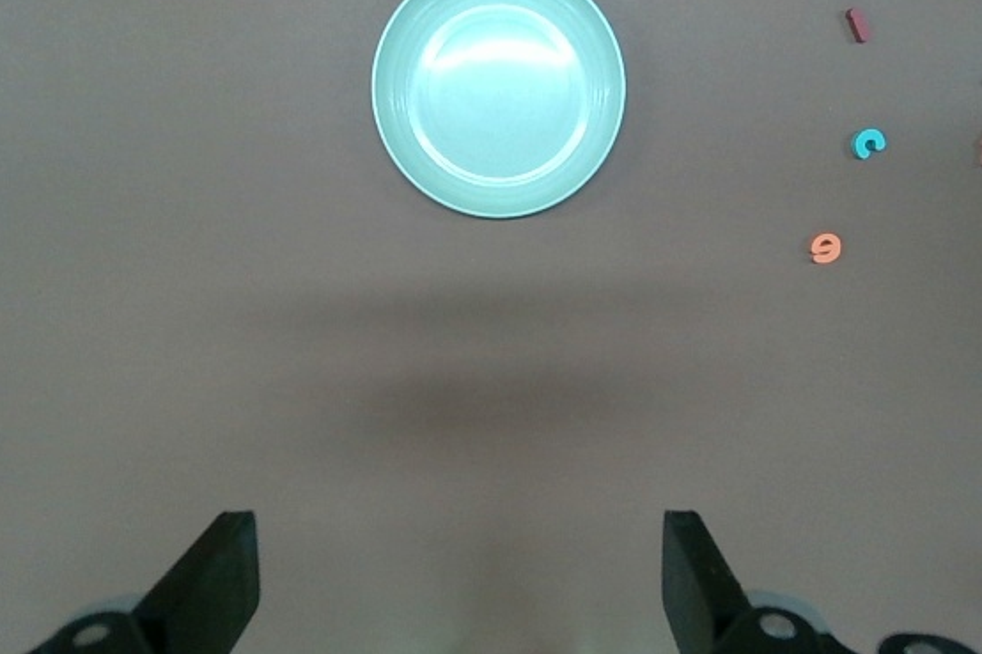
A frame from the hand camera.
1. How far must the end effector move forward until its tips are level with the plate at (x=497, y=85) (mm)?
401 millimeters
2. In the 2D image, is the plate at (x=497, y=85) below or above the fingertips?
above
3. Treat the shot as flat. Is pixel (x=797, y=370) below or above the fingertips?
above
